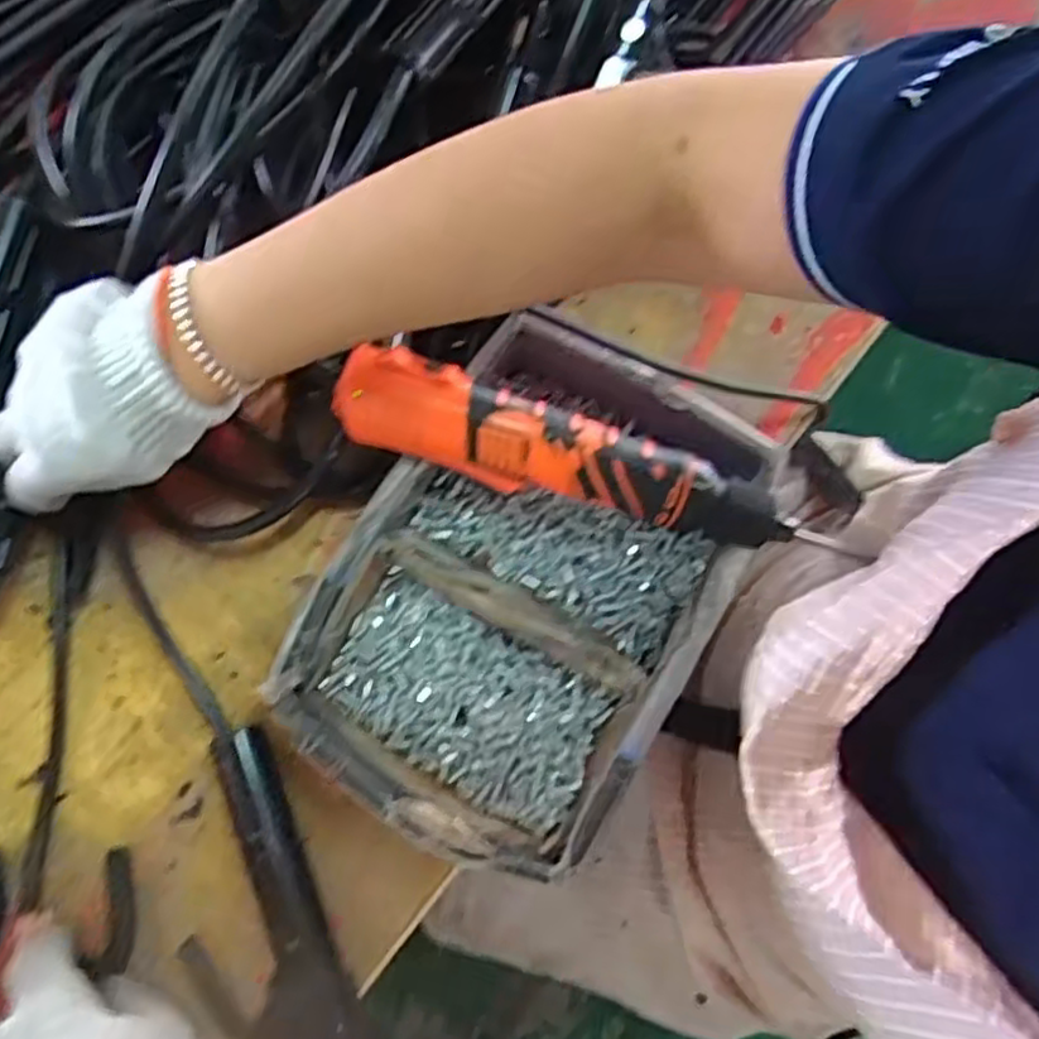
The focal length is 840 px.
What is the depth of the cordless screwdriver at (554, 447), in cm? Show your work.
Edge pixels: (338, 378), (838, 549)
Physical size across the line of sight ≈ 26.3 cm
Apparent size = √((838 - 338)² + (549 - 378)²) = 528 px
Depth = focal length × physical size / apparent size = 840 × 26.3 / 528 = 41.8 cm
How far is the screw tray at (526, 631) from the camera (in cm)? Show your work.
Edge pixels: (669, 377), (387, 824)
Physical size across the line of sight ≈ 27.6 cm
Apparent size = √((669 - 387)² + (824 - 377)²) = 529 px
Depth = focal length × physical size / apparent size = 840 × 27.6 / 529 = 43.8 cm
